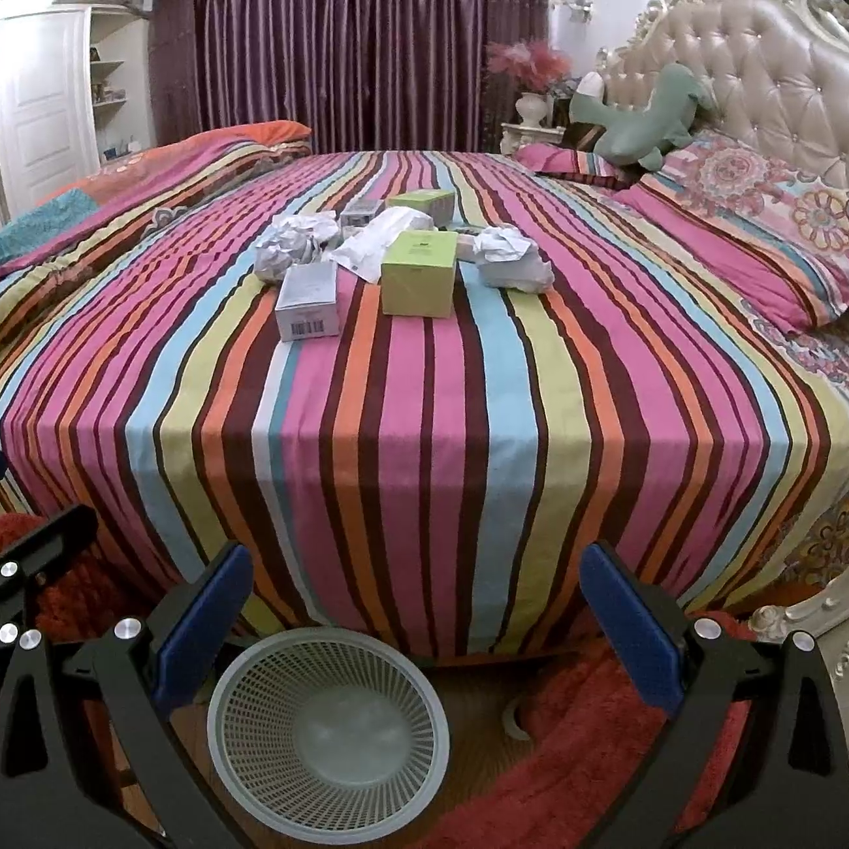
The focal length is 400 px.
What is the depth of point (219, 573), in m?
0.09
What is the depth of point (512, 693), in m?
0.51
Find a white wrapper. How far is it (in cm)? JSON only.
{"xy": [376, 245], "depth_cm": 37.4}
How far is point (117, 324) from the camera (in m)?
0.34
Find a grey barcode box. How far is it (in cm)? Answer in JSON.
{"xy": [309, 302], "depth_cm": 27.6}
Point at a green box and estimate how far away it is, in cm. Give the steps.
Location: (418, 272)
Endpoints: (380, 270), (455, 274)
Apparent size = sqrt((455 - 380)^2 + (274 - 270)^2) = 75 px
Physical size ≈ 5.7 cm
Distance = focal length * physical size / apparent size = 400 * 5.7 / 75 = 30.4 cm
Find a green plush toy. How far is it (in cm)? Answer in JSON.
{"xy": [641, 123], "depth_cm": 70.2}
